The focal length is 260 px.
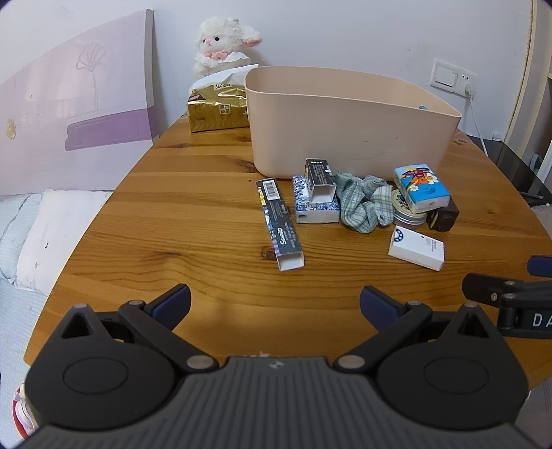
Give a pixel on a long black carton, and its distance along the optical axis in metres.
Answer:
[281,223], 0.246 metres

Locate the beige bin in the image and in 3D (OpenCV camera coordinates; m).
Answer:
[345, 128], at (0.078, -0.108, 0.269)

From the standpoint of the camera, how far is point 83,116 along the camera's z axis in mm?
583

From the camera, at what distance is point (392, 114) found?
0.25m

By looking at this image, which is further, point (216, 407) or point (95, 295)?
point (95, 295)

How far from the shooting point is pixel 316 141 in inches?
11.17

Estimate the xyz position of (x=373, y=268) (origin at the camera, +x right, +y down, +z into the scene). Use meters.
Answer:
(0.095, 0.043, 0.239)

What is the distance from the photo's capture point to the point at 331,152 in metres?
0.29

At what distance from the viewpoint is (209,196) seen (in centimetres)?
31.5

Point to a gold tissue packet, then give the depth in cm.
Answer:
[217,111], 43.4 cm

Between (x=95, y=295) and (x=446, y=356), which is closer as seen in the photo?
(x=446, y=356)

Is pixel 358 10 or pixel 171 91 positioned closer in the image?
pixel 358 10

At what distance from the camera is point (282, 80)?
0.40m

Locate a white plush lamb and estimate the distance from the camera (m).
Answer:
(220, 45), 0.474 m

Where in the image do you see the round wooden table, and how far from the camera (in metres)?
(172, 214), 0.292 metres

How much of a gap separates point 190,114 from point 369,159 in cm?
32.9

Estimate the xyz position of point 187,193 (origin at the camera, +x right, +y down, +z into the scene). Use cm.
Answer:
(-11.7, -4.1, 32.1)

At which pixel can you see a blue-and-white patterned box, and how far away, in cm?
[317,207], 26.7 cm

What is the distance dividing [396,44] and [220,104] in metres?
0.52

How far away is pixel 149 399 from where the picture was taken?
42 millimetres

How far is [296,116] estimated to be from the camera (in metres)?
0.26

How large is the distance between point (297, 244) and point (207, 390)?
185 millimetres

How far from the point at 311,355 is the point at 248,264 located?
0.10m
